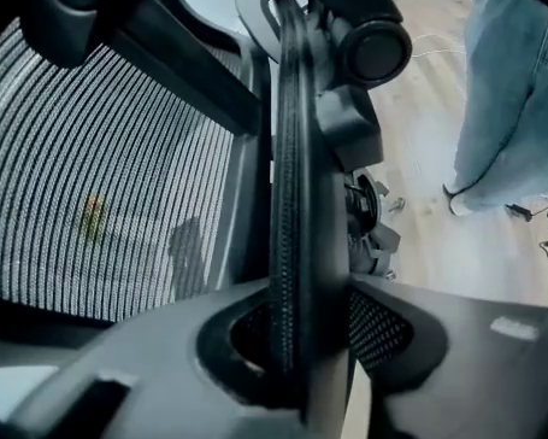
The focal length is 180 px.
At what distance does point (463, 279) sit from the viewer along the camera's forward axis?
23.20 inches

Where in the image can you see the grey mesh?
(77, 183)

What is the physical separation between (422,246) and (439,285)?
0.718 ft

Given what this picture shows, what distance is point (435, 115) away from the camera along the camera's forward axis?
0.68 meters

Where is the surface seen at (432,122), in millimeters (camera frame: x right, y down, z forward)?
(904, -537, 697)

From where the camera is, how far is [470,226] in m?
0.57

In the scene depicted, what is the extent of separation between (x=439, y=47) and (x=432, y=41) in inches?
3.60

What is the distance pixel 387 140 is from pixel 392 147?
0.196 ft

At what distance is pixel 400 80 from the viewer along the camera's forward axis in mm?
816

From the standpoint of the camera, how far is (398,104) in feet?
2.74

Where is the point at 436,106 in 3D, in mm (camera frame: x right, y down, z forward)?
(950, -646, 673)

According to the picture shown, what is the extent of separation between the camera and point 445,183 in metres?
0.67

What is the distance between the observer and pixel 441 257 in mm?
675

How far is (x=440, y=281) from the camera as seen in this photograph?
26.37 inches
